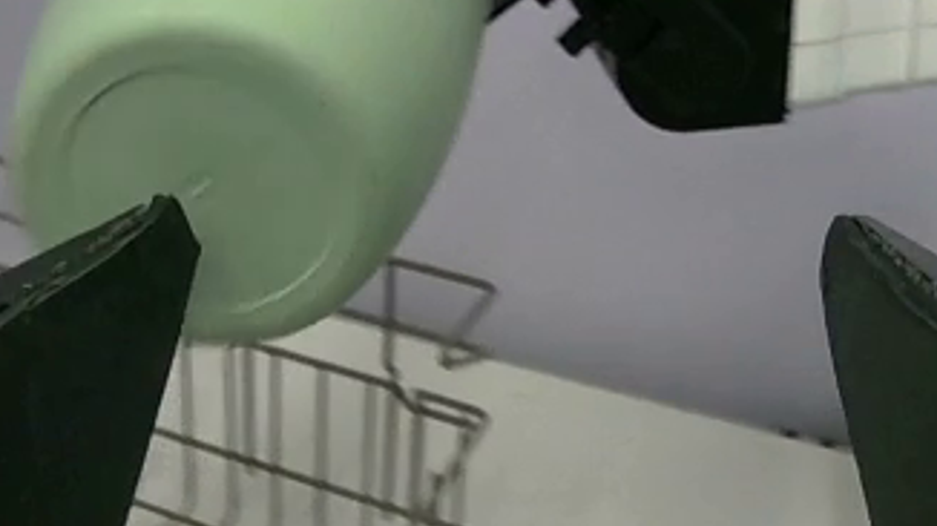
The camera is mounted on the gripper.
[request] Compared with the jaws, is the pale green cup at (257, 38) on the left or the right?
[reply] Hmm, left.
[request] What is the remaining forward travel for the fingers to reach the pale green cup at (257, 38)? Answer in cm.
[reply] I'd say 1.5 centimeters.
